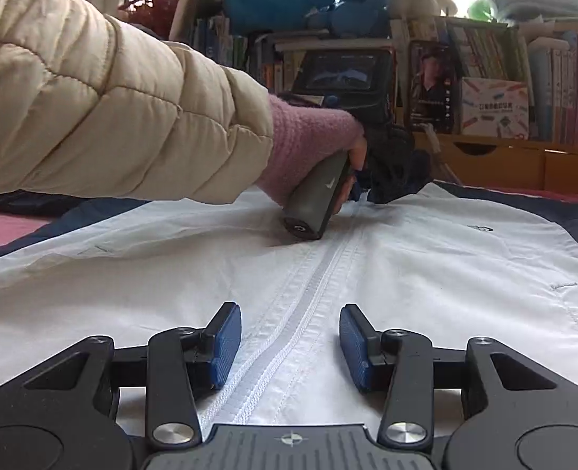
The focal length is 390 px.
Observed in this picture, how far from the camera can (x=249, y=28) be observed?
62.3cm

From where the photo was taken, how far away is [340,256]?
23.7 centimetres

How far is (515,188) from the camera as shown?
55.3cm

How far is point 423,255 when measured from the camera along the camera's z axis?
0.23 metres

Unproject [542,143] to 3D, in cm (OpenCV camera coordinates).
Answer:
(40.7, -14.3, 53.0)

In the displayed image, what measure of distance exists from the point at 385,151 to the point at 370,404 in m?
0.26

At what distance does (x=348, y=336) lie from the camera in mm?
127

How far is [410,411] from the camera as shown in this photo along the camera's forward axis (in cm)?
6.3

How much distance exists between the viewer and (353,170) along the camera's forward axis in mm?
318

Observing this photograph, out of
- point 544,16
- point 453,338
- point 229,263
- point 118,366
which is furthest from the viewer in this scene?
point 544,16

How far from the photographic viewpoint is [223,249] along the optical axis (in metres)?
0.23

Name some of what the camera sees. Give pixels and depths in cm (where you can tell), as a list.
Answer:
- jacket (441, 262): 21.8 cm
- sleeve (44, 98)

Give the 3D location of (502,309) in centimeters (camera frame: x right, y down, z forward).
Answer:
(9.9, 3.5, 16.3)

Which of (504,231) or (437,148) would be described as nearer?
(504,231)

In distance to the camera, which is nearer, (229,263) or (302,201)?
(229,263)

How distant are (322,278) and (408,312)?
0.177 feet

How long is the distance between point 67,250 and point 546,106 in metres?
0.69

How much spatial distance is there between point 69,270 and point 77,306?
0.142ft
